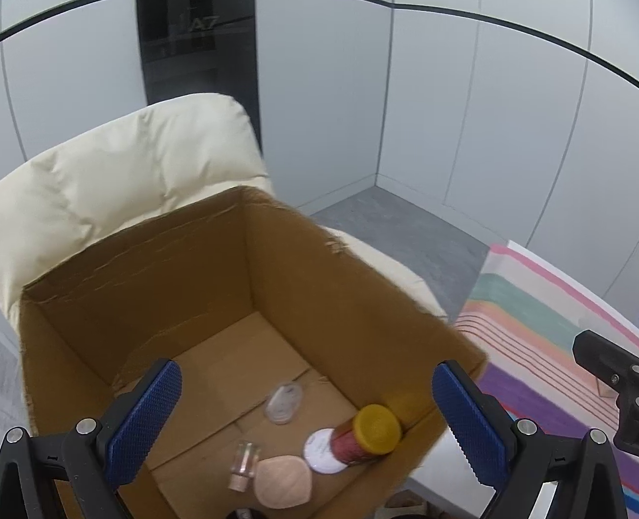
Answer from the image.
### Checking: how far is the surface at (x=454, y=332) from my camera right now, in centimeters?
18.9 cm

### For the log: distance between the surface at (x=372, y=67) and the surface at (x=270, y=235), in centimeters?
124.6 cm

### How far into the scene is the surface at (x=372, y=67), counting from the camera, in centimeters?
116.8 cm

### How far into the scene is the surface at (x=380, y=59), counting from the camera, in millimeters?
1172 mm

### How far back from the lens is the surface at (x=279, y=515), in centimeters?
23.5 cm

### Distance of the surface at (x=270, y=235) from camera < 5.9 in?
nope

